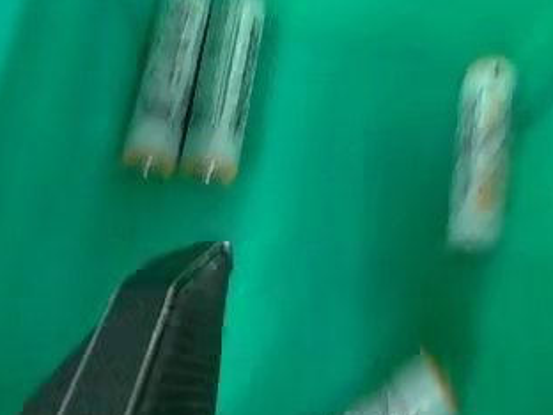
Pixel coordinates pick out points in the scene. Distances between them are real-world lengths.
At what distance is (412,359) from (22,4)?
12.3 centimetres

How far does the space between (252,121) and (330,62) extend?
1.17 inches

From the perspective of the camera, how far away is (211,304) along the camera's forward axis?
8.8 centimetres

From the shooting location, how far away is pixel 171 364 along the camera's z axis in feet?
0.224

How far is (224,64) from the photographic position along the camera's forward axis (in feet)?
0.642

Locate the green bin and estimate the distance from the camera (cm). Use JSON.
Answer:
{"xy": [325, 18], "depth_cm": 20.7}

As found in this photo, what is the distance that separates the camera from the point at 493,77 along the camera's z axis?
198 millimetres

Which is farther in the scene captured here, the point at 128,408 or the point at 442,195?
the point at 442,195

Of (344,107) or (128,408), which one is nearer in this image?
(128,408)

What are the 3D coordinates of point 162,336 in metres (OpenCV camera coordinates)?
(-0.011, 0.013, 0.069)

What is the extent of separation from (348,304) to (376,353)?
1.5 centimetres

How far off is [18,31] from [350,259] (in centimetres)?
10.7

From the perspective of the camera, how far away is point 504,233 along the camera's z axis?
18.2cm

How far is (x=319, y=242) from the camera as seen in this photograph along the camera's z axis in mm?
192

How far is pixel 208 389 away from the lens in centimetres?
8.3

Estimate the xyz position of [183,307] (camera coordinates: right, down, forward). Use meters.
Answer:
(-0.010, 0.011, 0.075)

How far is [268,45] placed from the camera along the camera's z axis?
20.8 cm
